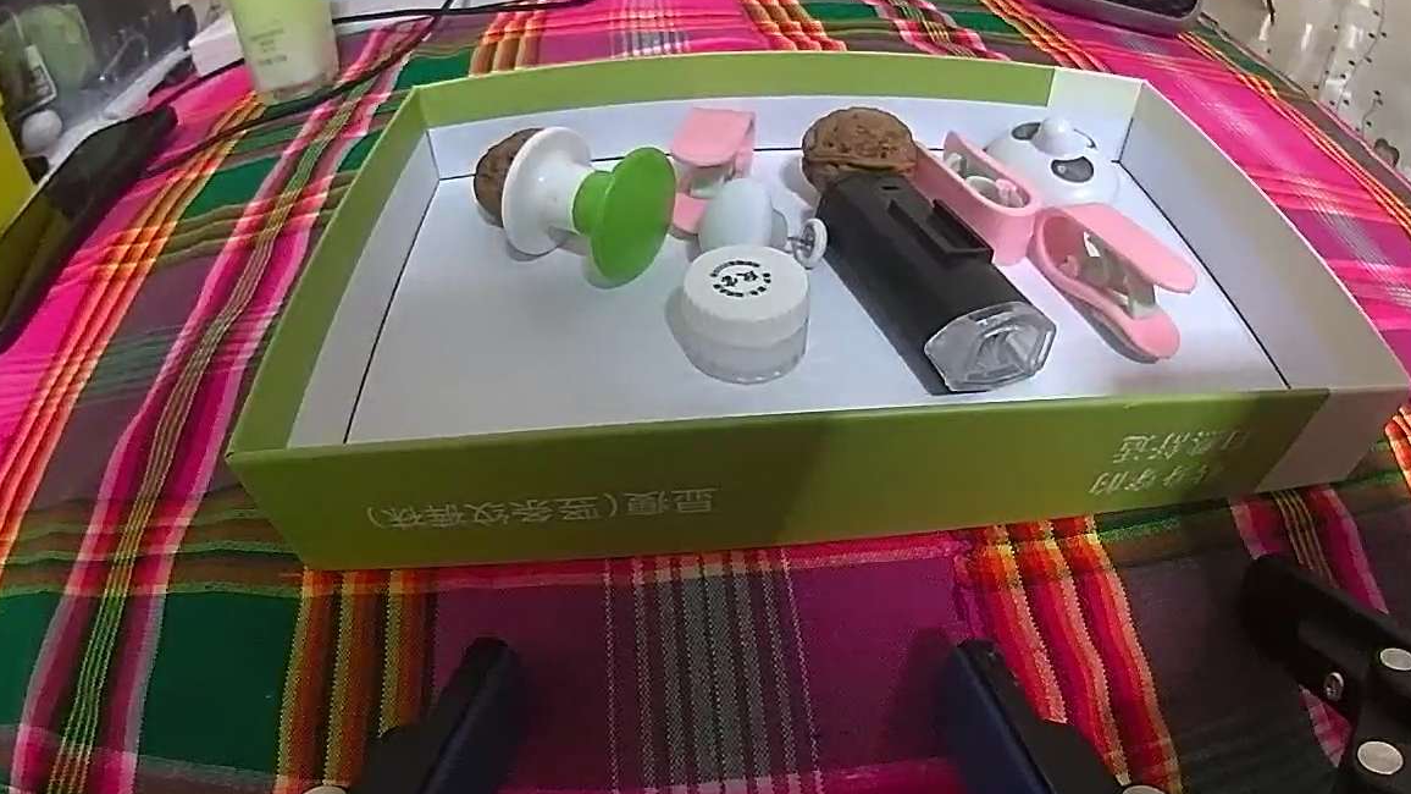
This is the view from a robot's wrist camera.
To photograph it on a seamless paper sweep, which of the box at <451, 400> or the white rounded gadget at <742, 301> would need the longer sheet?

the box

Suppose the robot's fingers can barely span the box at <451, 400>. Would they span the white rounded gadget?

yes

